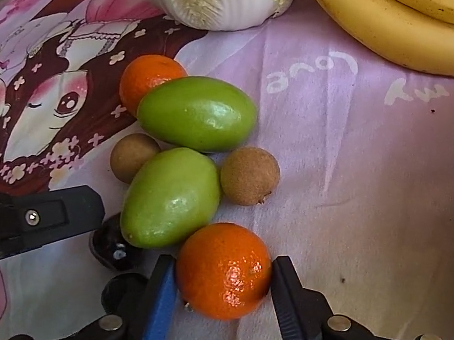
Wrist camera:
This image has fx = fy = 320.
1. If someone who confuses left with right were asked to point at the object on the left here, which would they point at, the dark cherry @ <107, 246> or the big orange @ <224, 264>?
the big orange
2. To list the big orange @ <224, 264> after the dark cherry @ <107, 246> when naming things across the image from one edge to the other, which edge, right or left, do you begin at?
left
